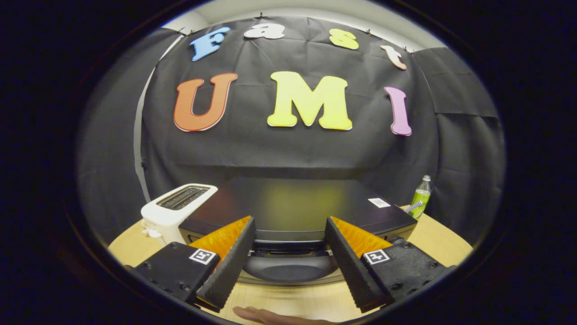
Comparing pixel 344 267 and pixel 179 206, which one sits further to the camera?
pixel 179 206

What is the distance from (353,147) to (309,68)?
1.604 feet

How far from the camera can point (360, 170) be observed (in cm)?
61.7

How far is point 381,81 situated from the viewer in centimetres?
57.0

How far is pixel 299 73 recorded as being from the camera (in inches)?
21.66

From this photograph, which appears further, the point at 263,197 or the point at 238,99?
the point at 238,99

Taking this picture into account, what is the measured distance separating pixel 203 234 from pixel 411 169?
971mm

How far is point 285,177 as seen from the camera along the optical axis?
0.586 meters

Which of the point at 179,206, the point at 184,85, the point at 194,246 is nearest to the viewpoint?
the point at 194,246

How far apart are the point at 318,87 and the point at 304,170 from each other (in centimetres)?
43.6

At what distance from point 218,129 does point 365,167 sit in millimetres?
681

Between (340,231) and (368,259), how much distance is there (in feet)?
0.174

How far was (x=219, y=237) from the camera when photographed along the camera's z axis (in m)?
0.096

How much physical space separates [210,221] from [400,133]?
868mm

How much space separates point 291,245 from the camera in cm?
13.6

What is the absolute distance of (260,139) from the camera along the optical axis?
1.845ft

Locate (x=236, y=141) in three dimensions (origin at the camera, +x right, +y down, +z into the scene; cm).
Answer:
(-22.7, -10.4, 55.1)

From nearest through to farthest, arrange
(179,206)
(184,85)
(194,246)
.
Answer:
(194,246), (179,206), (184,85)

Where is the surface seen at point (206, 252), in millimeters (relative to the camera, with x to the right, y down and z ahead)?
(-56, 66, 63)

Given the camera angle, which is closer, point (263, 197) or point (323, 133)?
point (263, 197)

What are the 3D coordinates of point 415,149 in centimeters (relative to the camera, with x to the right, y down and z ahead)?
(75.2, -10.3, 63.7)

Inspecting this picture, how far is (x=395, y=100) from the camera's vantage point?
0.577 metres

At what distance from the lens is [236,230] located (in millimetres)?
116
